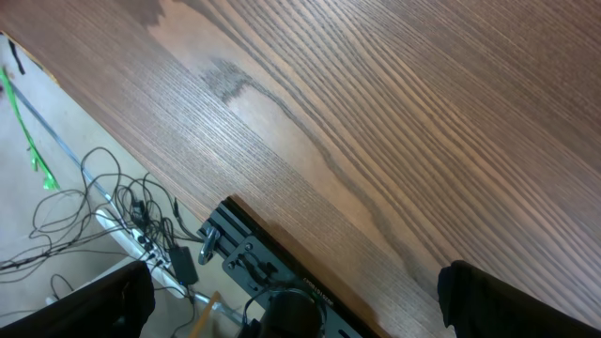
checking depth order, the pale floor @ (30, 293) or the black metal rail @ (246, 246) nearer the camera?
The closer one is the black metal rail.
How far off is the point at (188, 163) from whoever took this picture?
It's roughly 37.8 cm from the lens.
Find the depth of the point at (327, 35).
The depth is 29.0 cm.
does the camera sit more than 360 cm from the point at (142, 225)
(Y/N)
N
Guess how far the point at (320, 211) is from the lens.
It's 34.1 cm away.
